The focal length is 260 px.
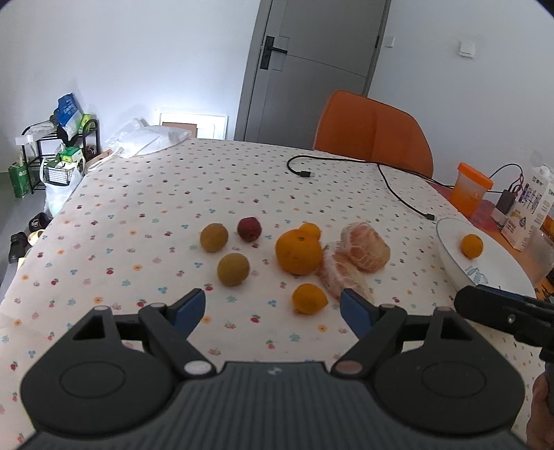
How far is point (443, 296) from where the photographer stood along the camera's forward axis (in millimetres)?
244

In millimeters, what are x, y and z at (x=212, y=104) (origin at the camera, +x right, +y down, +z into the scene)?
(-407, -837, 1516)

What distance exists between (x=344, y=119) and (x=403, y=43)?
1128 millimetres

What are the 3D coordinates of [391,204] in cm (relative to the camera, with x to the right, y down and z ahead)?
(20.4, -4.7, 41.5)

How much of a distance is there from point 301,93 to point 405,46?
0.795m

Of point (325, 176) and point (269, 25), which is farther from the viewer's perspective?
point (269, 25)

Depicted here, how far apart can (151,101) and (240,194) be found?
154.2 cm

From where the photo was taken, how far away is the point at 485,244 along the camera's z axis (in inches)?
12.65

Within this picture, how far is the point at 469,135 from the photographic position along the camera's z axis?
839 millimetres

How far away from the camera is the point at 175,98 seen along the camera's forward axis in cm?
143.3

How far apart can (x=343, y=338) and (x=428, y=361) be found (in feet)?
0.456

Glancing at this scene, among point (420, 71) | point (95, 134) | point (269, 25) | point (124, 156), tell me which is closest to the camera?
point (124, 156)

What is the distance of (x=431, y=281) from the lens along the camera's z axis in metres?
0.264

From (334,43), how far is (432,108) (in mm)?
817

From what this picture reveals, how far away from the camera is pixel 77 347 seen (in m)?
0.055

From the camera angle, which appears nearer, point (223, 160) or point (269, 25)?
point (223, 160)

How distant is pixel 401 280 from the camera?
254mm

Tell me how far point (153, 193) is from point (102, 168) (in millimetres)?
127

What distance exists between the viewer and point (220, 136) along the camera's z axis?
163.0 cm

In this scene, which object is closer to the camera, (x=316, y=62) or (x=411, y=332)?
(x=411, y=332)

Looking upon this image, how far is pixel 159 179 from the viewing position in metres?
0.328

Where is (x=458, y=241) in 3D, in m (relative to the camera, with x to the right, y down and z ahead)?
(0.288, 0.016, 0.328)

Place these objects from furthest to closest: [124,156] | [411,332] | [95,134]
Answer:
[95,134]
[124,156]
[411,332]
